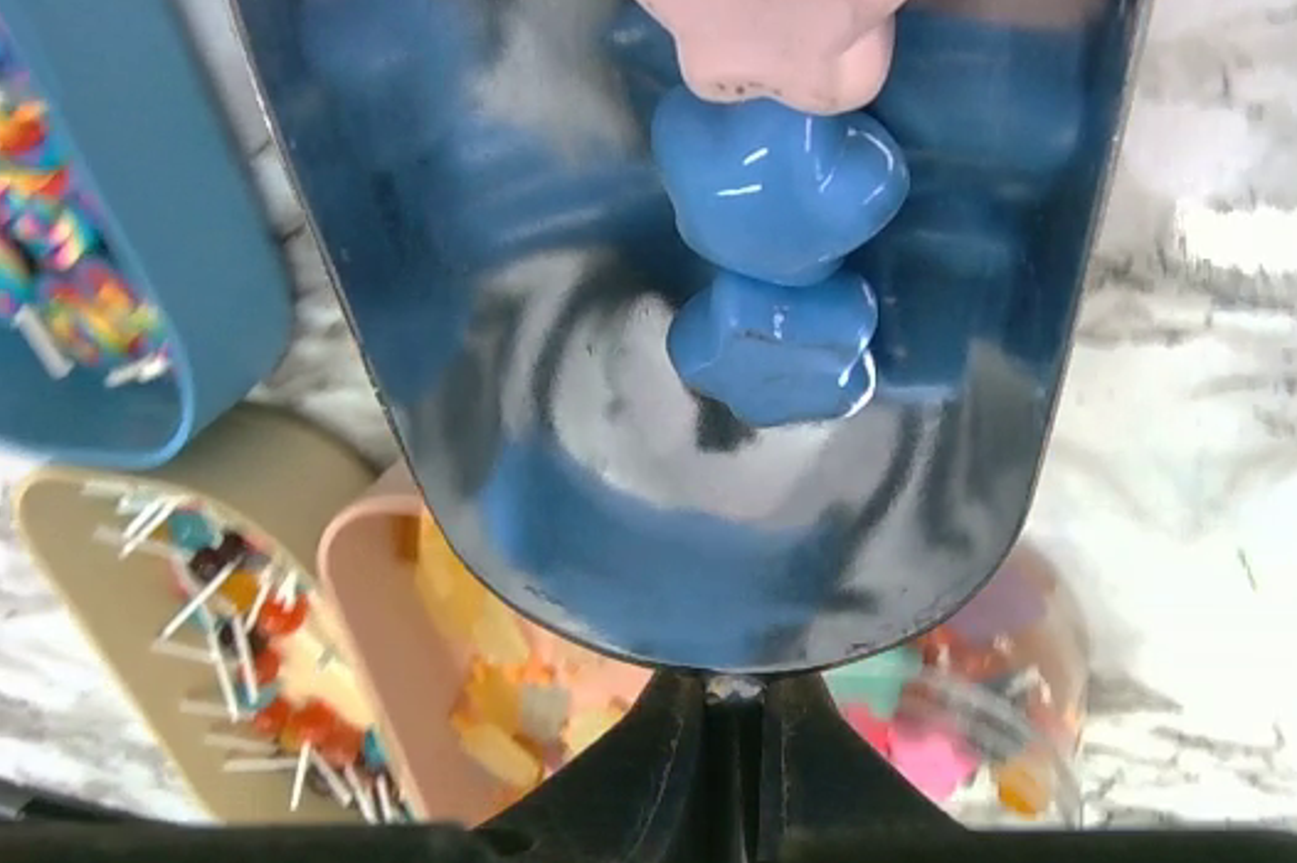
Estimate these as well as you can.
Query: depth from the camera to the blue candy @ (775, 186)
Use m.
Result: approximately 0.083 meters
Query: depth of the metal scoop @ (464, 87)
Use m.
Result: approximately 0.083 meters
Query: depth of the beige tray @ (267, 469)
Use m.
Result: approximately 0.251 meters
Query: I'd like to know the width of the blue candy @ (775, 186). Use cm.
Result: approximately 1.4 centimeters
